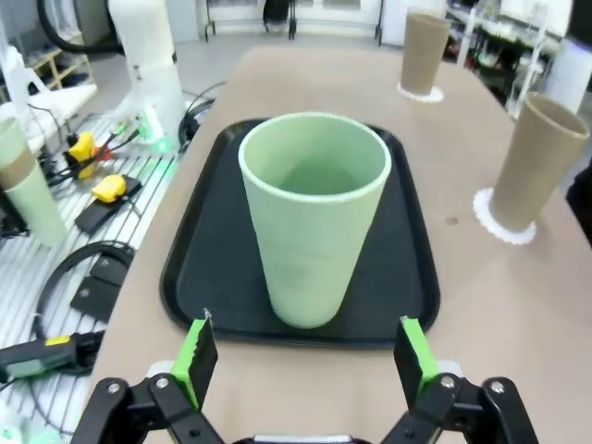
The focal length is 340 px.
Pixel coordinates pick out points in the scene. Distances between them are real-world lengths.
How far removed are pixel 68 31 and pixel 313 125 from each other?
3530 mm

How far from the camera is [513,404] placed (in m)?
0.072

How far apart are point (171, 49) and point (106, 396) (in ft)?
2.392

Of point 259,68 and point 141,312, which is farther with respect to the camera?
point 259,68

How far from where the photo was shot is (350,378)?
10.02 inches

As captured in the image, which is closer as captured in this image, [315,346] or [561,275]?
[315,346]

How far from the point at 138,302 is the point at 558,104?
502 millimetres

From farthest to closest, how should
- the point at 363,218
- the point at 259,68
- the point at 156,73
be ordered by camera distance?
the point at 259,68, the point at 156,73, the point at 363,218

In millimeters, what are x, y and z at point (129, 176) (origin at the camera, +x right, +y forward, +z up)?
(-356, 646, 116)

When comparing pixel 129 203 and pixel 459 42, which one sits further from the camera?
pixel 459 42

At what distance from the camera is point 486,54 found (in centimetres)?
226.2

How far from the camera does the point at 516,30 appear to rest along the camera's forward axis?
209.7 cm

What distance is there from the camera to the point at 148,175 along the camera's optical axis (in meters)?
0.647

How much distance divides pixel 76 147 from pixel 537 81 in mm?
3512

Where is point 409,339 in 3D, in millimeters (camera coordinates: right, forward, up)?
(41, 112, -39)

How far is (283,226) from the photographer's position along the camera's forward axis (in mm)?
180

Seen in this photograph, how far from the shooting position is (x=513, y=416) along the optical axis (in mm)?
68

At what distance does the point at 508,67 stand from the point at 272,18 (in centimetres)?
247.8

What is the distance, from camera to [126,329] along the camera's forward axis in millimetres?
277

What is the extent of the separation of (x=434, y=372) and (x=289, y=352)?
19.2 centimetres

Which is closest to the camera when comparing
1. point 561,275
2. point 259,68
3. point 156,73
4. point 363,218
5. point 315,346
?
point 363,218

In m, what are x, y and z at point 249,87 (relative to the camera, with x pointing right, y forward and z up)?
(-0.091, 0.601, 0.275)

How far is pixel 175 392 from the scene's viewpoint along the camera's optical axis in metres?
0.087
